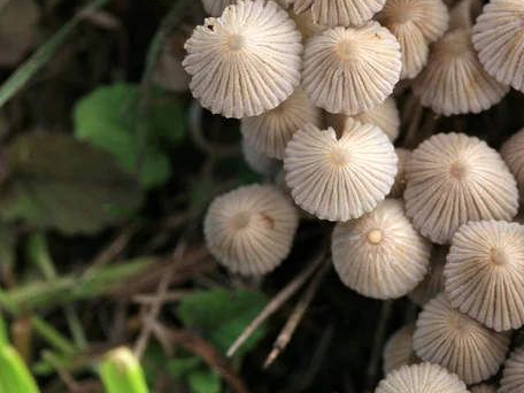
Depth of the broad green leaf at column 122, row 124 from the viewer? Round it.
14 centimeters
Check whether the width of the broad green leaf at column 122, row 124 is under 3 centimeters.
yep
